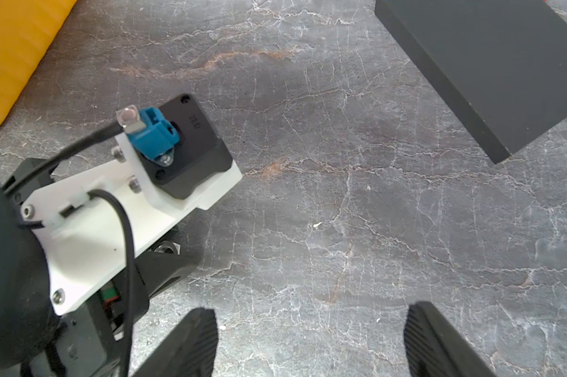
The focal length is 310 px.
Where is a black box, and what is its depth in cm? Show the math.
Location: (509, 65)
Endpoints: (434, 87), (542, 0)
Span in the image = √((542 - 434)² + (87 - 0)²) = 139 px
Actual span ≈ 10.5 cm
Distance from the camera = focal length · actual span / span in the image = 310 · 10.5 / 139 = 23.4 cm
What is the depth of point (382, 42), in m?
0.280
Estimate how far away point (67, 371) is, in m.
0.137
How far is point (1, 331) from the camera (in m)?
0.116
